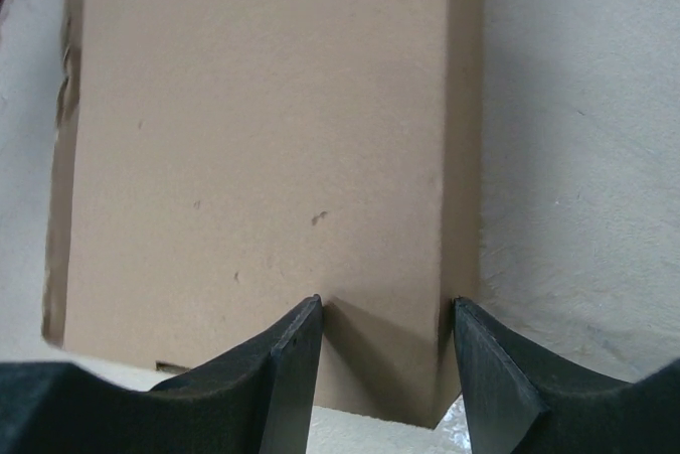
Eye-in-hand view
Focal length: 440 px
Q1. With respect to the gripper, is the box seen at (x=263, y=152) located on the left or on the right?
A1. left

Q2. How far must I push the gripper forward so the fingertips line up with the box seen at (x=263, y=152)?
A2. 1.9 in

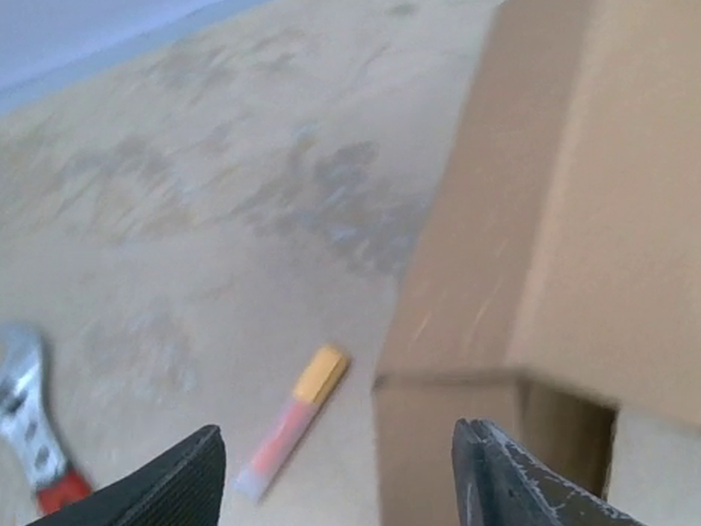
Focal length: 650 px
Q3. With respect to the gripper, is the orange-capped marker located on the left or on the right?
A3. left

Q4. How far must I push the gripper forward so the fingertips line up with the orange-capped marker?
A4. 6.5 in

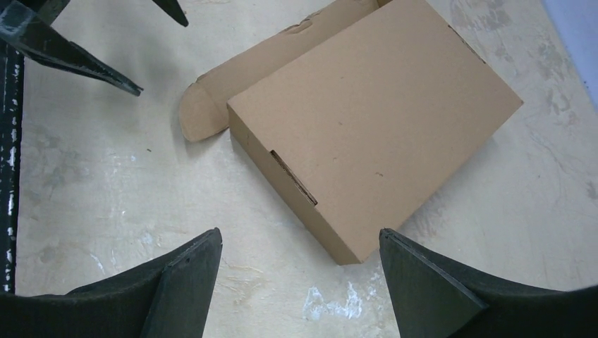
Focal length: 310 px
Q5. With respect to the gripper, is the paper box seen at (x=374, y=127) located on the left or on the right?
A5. right

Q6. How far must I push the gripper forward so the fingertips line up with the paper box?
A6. 5.7 in

